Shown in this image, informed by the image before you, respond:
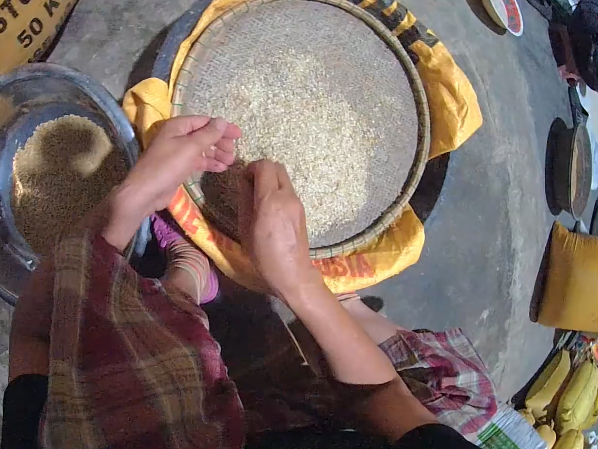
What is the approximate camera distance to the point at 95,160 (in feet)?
1.285

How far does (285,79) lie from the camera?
38.6 centimetres

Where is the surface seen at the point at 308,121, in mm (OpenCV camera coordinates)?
(15, -141, 393)

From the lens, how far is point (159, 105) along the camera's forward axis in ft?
0.961

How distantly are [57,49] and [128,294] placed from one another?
1.694ft

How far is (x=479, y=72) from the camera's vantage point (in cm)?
64.7

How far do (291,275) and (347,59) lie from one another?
1.116 feet

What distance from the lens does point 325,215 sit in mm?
442

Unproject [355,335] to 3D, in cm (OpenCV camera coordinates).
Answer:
(6.5, 12.5, 31.6)

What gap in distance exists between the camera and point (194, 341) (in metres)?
0.181

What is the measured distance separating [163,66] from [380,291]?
2.051 ft

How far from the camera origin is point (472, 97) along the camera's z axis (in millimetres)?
424

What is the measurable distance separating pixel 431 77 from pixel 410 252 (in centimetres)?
29.2

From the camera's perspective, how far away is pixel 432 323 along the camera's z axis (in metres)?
0.773

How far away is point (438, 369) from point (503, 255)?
27.04 inches

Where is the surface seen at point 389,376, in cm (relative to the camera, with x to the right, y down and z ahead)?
(11.8, 19.0, 32.7)

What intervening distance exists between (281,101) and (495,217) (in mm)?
774

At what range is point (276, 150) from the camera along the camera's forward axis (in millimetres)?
361
